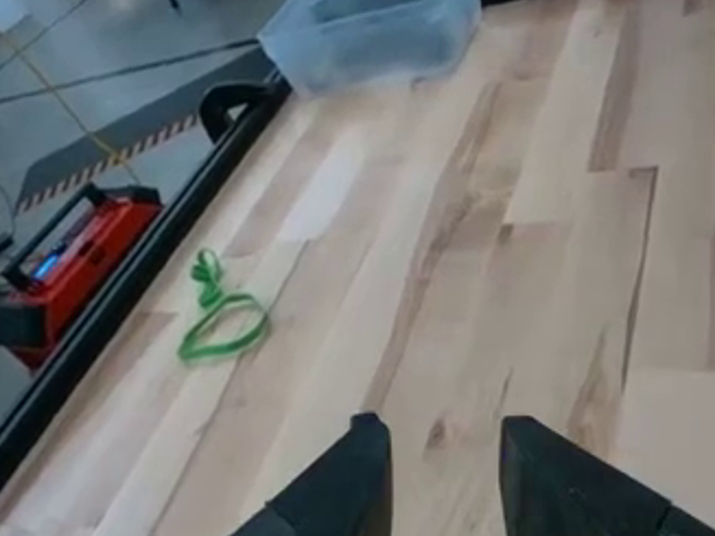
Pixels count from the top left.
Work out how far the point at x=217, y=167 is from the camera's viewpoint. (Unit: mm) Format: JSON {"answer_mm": 628}
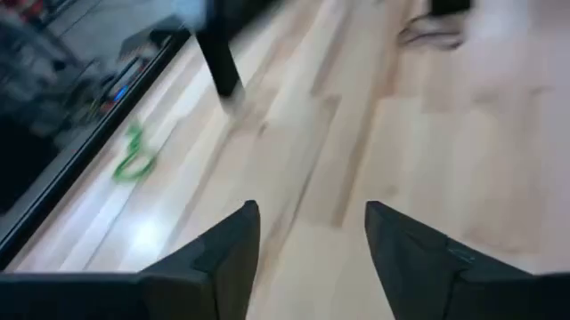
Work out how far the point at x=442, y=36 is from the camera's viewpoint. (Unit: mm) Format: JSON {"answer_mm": 331}
